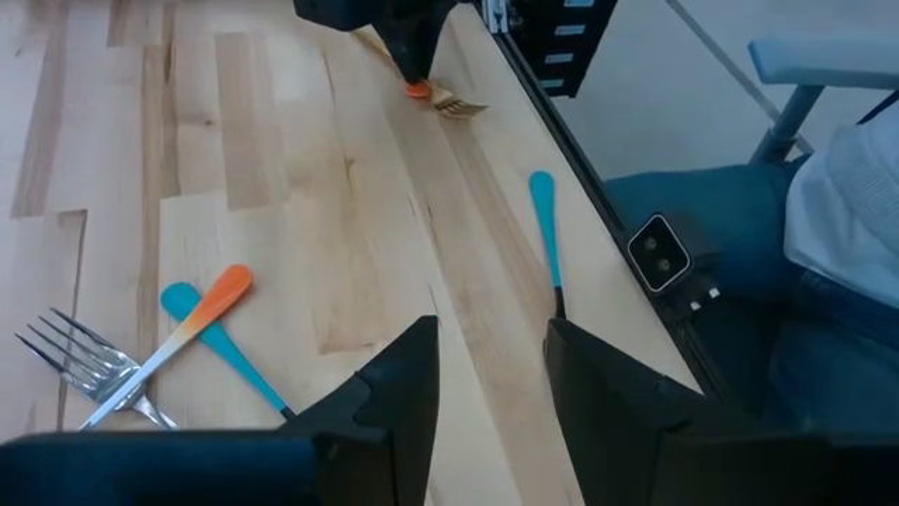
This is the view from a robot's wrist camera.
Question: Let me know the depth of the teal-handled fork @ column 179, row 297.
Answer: 27.9 cm.

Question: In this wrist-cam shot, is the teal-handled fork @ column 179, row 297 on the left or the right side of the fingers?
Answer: Left.

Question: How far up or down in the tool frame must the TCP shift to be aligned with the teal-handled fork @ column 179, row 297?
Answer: 6.3 cm down.

